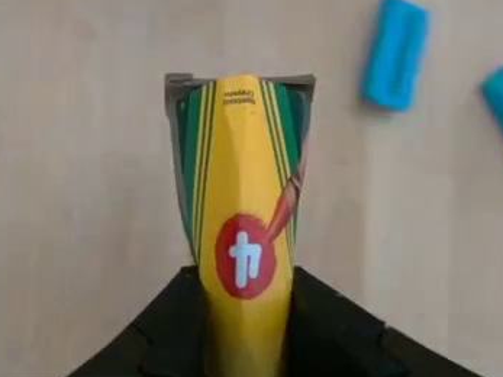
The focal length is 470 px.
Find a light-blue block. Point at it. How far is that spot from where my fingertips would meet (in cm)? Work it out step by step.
Where the fingertips would meet: pixel (241, 283), depth: about 10.9 cm
Light-blue block: pixel (397, 50), depth: about 21.5 cm
Forward = object depth - fingertip depth = 21.5 - 10.9 = 10.6 cm
Right of the fingertips: about 8.2 cm
Down from the fingertips: about -8.9 cm
Total distance = sqrt(forward^2 + right^2 + down^2) = sqrt(10.6^2 + 8.2^2 + (-8.9)^2) = 16.1 cm
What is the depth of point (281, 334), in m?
0.09
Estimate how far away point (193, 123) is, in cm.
9.3
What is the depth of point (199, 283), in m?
0.09
